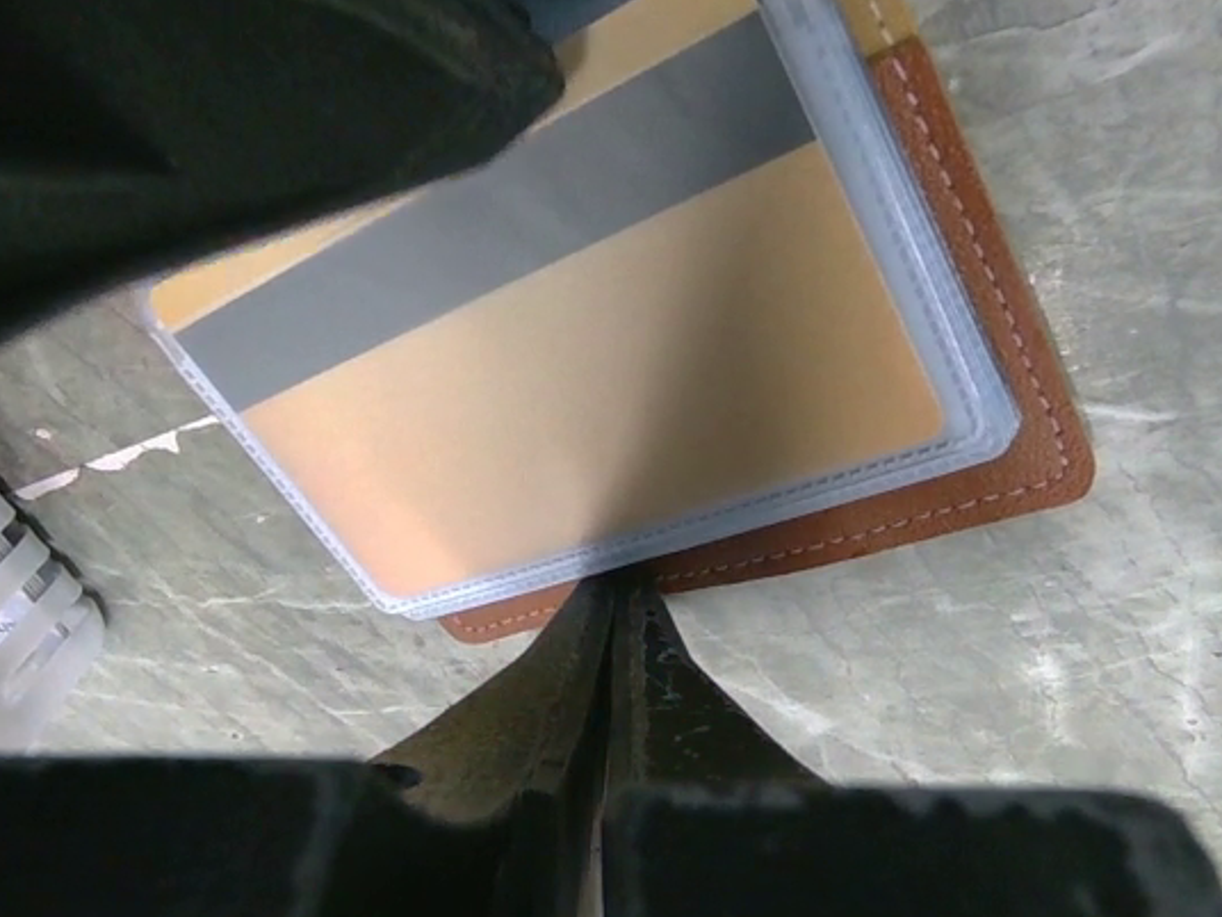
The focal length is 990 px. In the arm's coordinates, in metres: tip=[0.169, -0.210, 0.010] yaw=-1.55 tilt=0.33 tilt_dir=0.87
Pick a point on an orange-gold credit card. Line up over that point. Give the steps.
Orange-gold credit card: at (609, 361)
Spot straight below the gripper: (628, 576)
Error right in the picture ~ 0.003 m
Error up in the picture ~ 0.047 m
Picture right, in the arm's axes = (cos(yaw), sin(yaw)) = (cos(-1.55), sin(-1.55)) = (0.021, -1.000)
Picture up, in the arm's axes = (-sin(yaw), cos(yaw)) = (1.000, 0.021)
Move = error right * picture right + error up * picture up = 0.003 * (0.021, -1.000) + 0.047 * (1.000, 0.021) = (0.047, -0.002) m
Goal = tip + move = (0.169, -0.210) + (0.047, -0.002) = (0.216, -0.212) m
Length of the move = sqrt(0.047**2 + (-0.002)**2) = 0.047 m
Lined up before moving (within 0.02 m)? 0.047 >= 0.02, so no
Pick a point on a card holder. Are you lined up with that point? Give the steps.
Card holder: at (986, 484)
Spot straight below the gripper: (628, 576)
Error right in the picture ~ 0.047 m
Error up in the picture ~ 0.034 m
Picture right, in the arm's axes = (cos(yaw), sin(yaw)) = (cos(-1.55), sin(-1.55)) = (0.021, -1.000)
Picture up, in the arm's axes = (-sin(yaw), cos(yaw)) = (1.000, 0.021)
Move = error right * picture right + error up * picture up = 0.047 * (0.021, -1.000) + 0.034 * (1.000, 0.021) = (0.035, -0.046) m
Goal = tip + move = (0.169, -0.210) + (0.035, -0.046) = (0.204, -0.256) m
Length of the move = sqrt(0.035**2 + (-0.046)**2) = 0.058 m
Lined up (within 0.02 m)? 0.058 >= 0.02, so no
